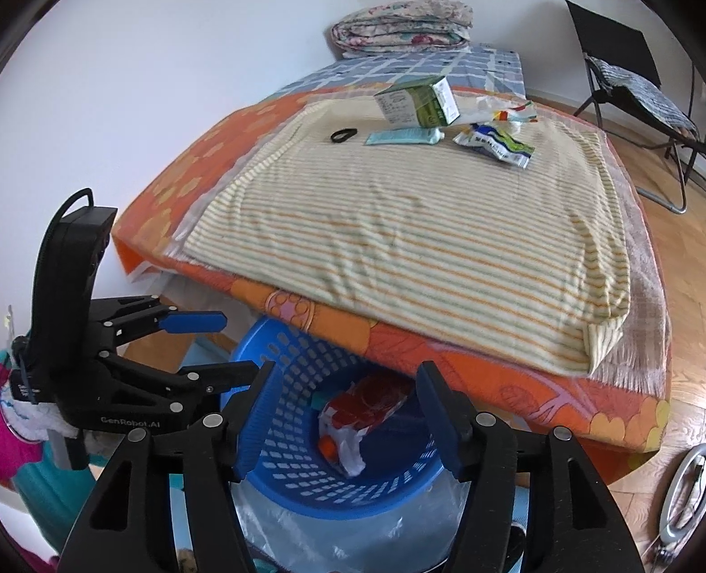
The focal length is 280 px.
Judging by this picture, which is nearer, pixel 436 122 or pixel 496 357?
pixel 496 357

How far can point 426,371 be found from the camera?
10.3cm

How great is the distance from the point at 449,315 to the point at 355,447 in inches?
11.10

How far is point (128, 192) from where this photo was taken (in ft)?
2.064

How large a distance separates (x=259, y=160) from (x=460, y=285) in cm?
37.3

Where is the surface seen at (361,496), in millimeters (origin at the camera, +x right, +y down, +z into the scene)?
(10, 216, 225)

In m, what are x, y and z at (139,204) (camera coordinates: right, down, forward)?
(-0.605, -0.239, 0.589)

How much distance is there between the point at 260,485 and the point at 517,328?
0.255 meters

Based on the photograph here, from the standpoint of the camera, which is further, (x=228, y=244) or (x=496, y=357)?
(x=228, y=244)

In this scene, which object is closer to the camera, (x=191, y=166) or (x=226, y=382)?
(x=226, y=382)

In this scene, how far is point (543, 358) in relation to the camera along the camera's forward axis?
16.4 centimetres

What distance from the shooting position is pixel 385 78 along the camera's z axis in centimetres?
69.5

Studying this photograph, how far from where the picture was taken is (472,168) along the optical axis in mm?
283

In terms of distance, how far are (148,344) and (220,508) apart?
88.5cm

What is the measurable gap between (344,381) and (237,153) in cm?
50.2

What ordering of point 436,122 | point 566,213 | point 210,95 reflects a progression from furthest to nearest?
point 210,95 > point 436,122 > point 566,213

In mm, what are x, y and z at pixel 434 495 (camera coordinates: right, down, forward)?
(132, 334, 335)

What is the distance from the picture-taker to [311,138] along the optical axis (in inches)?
16.04

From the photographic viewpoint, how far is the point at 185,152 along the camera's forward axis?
2.377 feet

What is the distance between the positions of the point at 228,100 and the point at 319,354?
1022mm

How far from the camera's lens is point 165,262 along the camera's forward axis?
357 millimetres

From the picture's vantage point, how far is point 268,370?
0.104 m

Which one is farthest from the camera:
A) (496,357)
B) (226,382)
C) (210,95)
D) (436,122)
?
(210,95)
